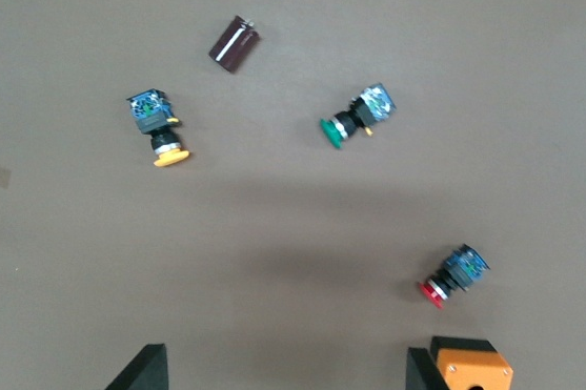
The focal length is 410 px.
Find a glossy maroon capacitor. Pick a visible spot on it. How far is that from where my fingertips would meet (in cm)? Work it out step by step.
Where the fingertips would meet: pixel (290, 355), depth: about 16.4 cm
Glossy maroon capacitor: pixel (241, 37), depth: about 42.0 cm
Forward = object depth - fingertip depth = 42.0 - 16.4 = 25.6 cm
Right of the fingertips: about -6.8 cm
Down from the fingertips: about -23.6 cm
Distance = sqrt(forward^2 + right^2 + down^2) = sqrt(25.6^2 + (-6.8)^2 + (-23.6)^2) = 35.5 cm
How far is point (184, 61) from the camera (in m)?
0.448
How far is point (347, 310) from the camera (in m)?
0.512
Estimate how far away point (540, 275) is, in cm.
50.6
